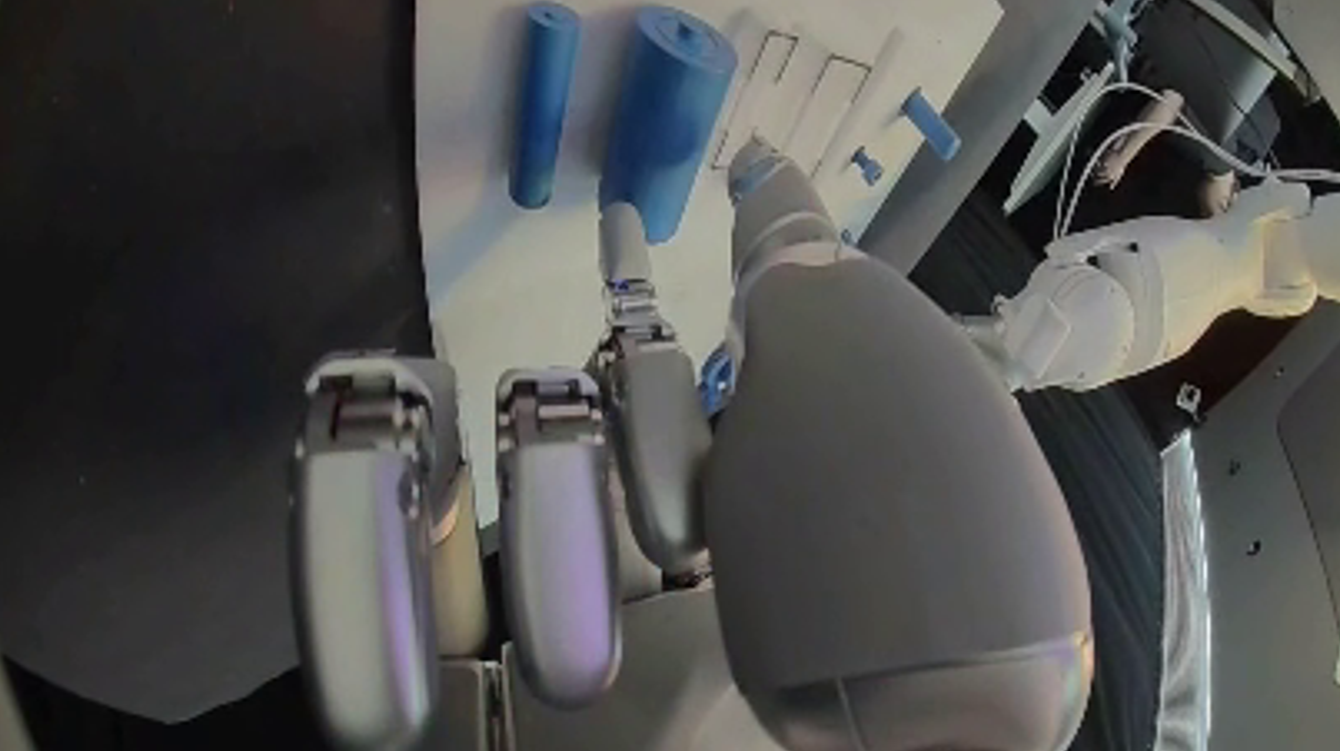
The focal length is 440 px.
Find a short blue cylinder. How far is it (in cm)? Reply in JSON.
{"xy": [550, 28], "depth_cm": 9.6}
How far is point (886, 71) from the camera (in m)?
0.23
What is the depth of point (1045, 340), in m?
0.32
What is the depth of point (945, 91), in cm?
31.5
